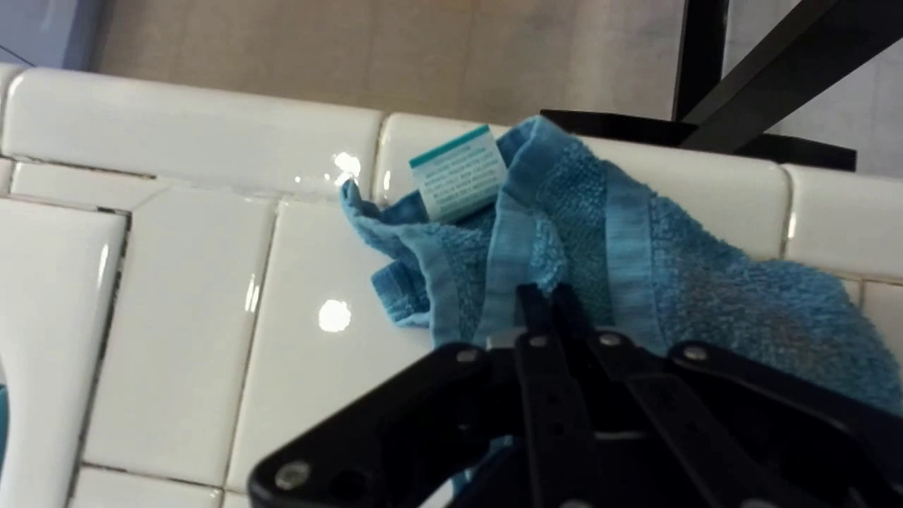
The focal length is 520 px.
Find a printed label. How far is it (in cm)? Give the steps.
Pixel: (458, 172)
Endpoints: (421, 196), (501, 157)
Size in pixels = sqrt((501 - 421)^2 + (196 - 157)^2) = 89 px
Real size ≈ 3.1 cm
Depth = focal length * real size / size in pixels = 520 * 3.1 / 89 = 18.1 cm
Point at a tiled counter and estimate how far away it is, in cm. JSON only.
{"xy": [176, 331], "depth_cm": 20.0}
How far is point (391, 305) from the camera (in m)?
0.182
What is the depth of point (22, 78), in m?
0.217
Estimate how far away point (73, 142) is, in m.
0.212
